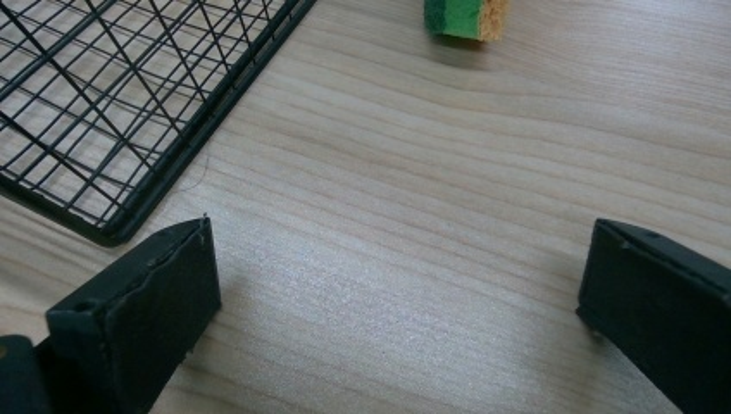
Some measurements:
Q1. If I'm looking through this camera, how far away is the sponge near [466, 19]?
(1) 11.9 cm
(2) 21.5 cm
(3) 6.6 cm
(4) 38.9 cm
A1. 1

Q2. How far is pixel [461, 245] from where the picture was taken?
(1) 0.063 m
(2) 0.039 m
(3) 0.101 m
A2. 3

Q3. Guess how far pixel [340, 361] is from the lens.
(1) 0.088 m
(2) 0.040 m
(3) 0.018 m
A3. 1

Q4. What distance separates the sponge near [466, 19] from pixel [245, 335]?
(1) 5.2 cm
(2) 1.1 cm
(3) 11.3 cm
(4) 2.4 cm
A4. 3

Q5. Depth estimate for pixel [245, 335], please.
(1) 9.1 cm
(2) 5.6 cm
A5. 1

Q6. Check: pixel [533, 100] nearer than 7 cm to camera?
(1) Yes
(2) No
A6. 2

